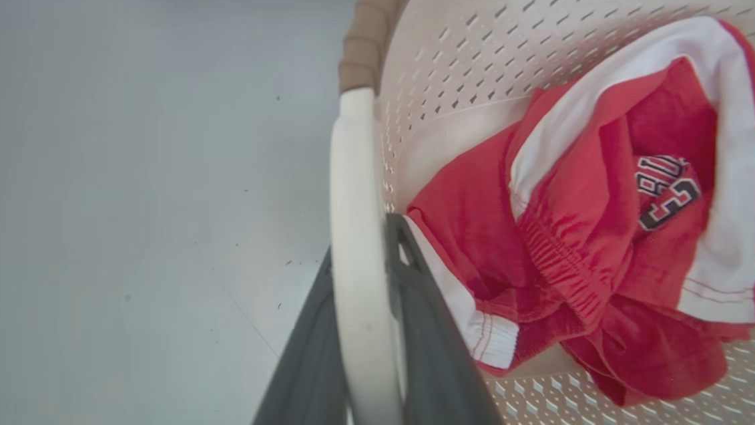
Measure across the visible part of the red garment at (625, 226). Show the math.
True size ~ 16.5 cm
Opposite edges: (552, 89), (710, 384)
Size in pixels = sqrt((710 - 552)**2 + (384 - 89)**2) = 335 px
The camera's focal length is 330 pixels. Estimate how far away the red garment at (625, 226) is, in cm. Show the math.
Depth = focal length * true size / size in pixels = 330 * 16.5 / 335 = 16.3 cm
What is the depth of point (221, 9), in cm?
23.8
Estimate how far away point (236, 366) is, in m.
0.235
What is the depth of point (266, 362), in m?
0.237
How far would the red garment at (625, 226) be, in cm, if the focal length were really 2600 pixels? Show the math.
Depth = focal length * true size / size in pixels = 2600 * 16.5 / 335 = 128.1 cm
